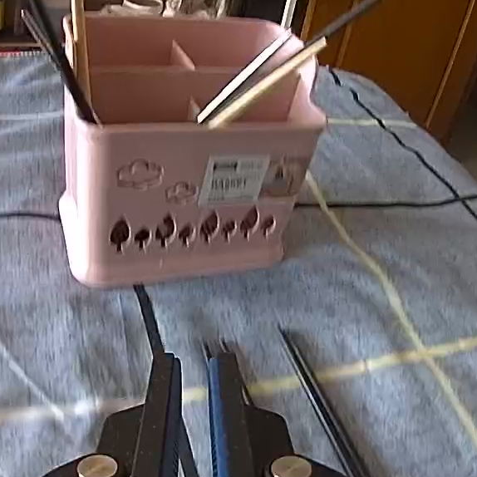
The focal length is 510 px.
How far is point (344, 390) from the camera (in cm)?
27.8
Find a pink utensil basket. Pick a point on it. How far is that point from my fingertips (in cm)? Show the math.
Where the fingertips would meet: pixel (199, 369), depth: about 13.1 cm
Pink utensil basket: pixel (166, 196), depth: about 28.8 cm
Ahead = object depth - fingertip depth = 28.8 - 13.1 = 15.7 cm
Right of the fingertips: about -1.9 cm
Down from the fingertips: about -5.7 cm
Straight-line distance = sqrt(ahead^2 + right^2 + down^2) = sqrt(15.7^2 + (-1.9)^2 + (-5.7)^2) = 16.8 cm
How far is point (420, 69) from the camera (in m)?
1.66
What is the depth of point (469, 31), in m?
1.59
